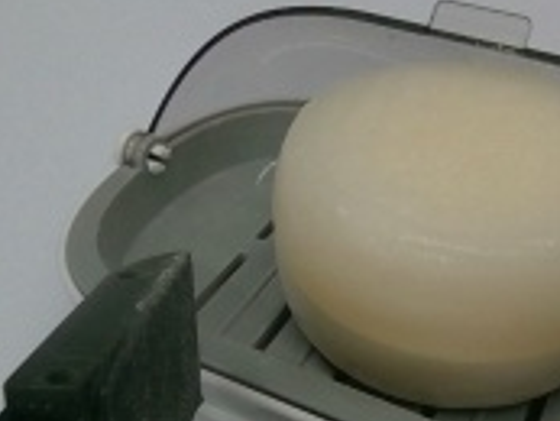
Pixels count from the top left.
distance from camera to the point at (x=72, y=163), in inches? -> 8.9 inches
Need depth of the point at (x=134, y=69) from the camera. Measure in inches. -> 9.3 inches
What's the range from the camera to the point at (x=101, y=322), in inches? -> 3.2 inches
Which of the point at (x=21, y=409) and the point at (x=37, y=318) is at the greater distance from the camera? -> the point at (x=37, y=318)
Does the point at (x=173, y=53) or the point at (x=147, y=218) sit farther from the camera? -> the point at (x=173, y=53)
